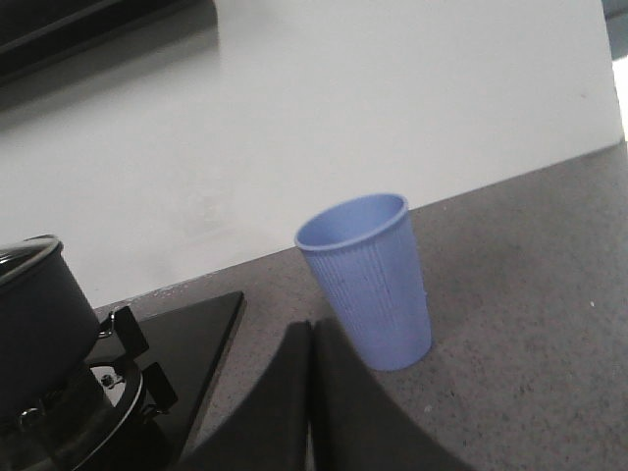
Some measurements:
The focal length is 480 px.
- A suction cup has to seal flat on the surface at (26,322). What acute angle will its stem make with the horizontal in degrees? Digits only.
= 0
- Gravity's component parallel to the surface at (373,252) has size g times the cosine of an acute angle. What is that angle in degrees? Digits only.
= 5
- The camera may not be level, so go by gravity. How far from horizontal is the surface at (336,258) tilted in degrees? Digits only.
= 84
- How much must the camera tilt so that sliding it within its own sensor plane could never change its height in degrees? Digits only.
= 69
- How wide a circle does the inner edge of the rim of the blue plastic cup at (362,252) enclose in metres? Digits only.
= 0.076
